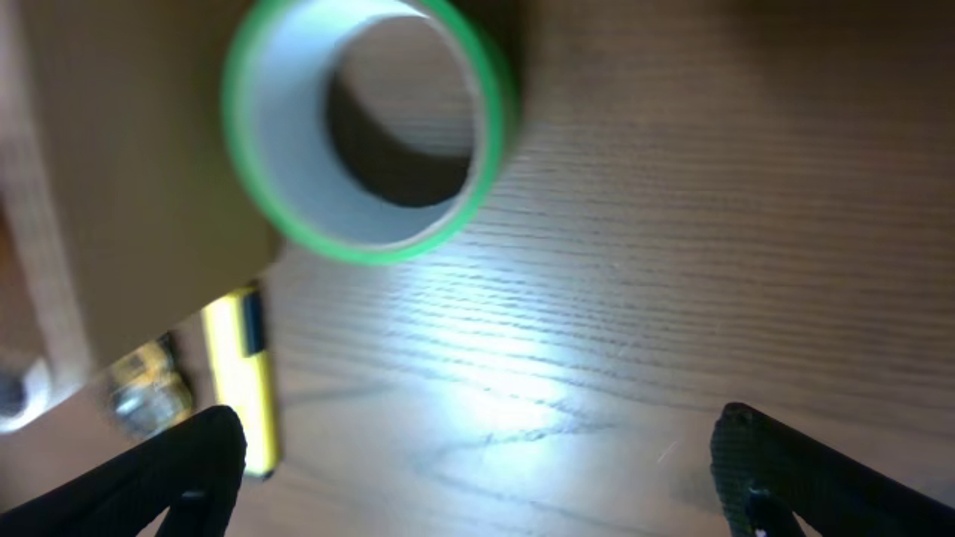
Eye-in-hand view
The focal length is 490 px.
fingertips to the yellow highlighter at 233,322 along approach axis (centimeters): 12.9
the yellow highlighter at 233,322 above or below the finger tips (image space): above
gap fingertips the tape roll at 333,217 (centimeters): 11.3
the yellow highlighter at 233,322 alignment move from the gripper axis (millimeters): 117 left, then 51 down
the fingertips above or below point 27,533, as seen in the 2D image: above
